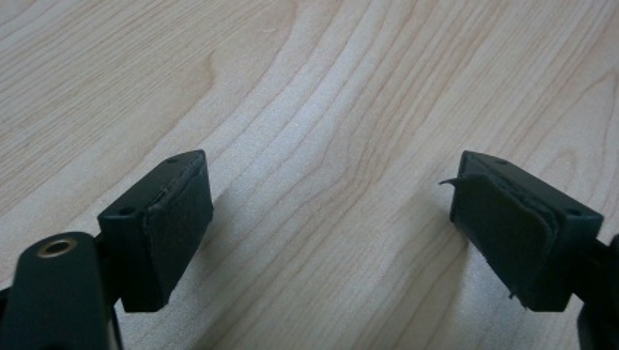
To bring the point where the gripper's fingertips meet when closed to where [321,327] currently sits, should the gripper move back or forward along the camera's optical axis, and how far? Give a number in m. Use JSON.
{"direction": "back", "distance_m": 0.021}

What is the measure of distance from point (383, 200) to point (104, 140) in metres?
0.10

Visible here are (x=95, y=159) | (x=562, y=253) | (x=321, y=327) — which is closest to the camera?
(x=562, y=253)

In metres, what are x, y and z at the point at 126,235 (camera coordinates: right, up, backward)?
(-0.036, -0.012, -0.061)

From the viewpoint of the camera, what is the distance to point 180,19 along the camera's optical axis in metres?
0.14

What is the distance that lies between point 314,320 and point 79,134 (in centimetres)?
10.5

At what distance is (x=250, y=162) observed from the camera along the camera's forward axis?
11.2 cm

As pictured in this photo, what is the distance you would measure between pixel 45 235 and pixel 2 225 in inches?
0.58

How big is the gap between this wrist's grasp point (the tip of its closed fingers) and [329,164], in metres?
0.007

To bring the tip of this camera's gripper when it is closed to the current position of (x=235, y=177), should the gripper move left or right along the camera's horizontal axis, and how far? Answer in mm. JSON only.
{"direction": "left", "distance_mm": 35}

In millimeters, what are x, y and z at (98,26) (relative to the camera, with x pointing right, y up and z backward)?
(-93, 65, -138)

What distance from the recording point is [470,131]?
120 mm

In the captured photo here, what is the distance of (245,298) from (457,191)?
7.0 cm

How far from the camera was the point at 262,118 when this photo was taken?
0.12 metres

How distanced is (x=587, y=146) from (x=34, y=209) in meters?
0.20

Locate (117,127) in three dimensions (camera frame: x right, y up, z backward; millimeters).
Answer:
(-71, 18, -117)

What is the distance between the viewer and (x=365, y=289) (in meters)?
0.10

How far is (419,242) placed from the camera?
102 millimetres

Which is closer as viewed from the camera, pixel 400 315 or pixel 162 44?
pixel 400 315

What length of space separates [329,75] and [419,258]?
0.258 feet

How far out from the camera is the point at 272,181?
0.11 meters

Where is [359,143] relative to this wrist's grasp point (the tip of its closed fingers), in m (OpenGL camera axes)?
(0.009, 0.014, -0.005)

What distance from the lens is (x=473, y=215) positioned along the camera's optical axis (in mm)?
86

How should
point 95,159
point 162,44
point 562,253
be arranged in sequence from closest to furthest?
point 562,253 < point 95,159 < point 162,44

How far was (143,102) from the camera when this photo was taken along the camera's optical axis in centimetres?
12.1

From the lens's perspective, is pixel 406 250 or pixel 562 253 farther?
pixel 406 250

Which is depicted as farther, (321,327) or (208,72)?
(208,72)
